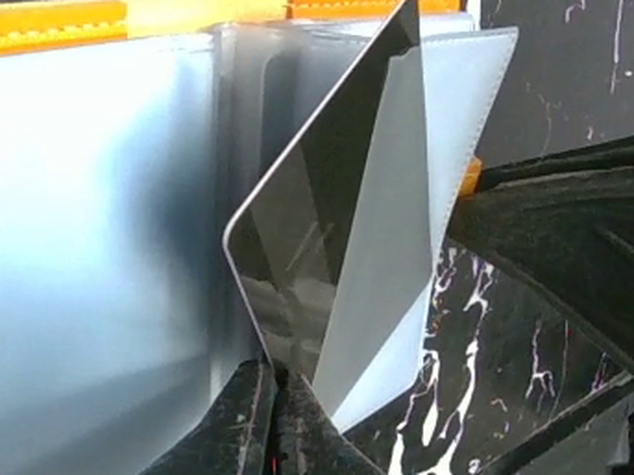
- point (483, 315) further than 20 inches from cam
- No
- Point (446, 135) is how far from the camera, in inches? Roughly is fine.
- Around 6 inches
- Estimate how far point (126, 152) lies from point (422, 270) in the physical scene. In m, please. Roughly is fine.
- Around 0.08 metres
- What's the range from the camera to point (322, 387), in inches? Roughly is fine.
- Around 6 inches
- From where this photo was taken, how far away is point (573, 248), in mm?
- Around 192 millimetres
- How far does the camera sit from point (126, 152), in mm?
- Around 116 millimetres
